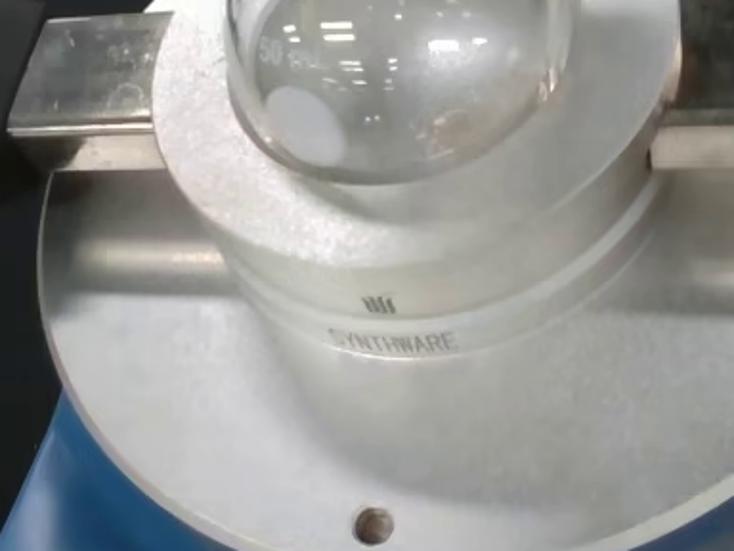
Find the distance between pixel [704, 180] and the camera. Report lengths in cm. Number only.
18.3
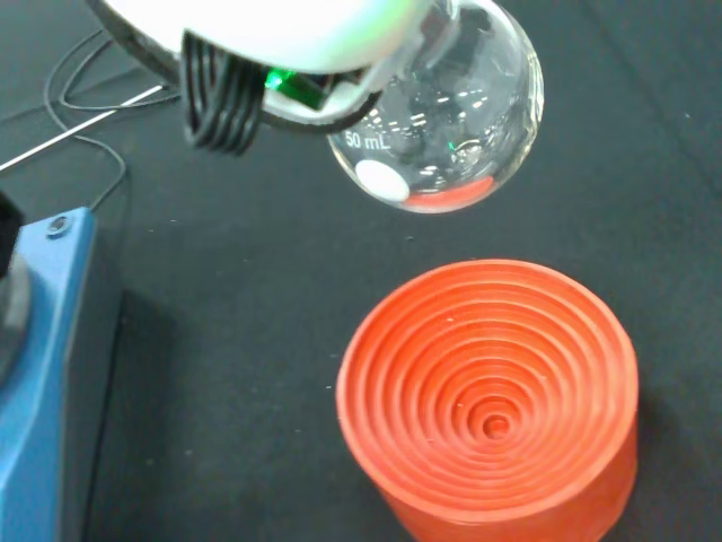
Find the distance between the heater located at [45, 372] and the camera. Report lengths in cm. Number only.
27.2
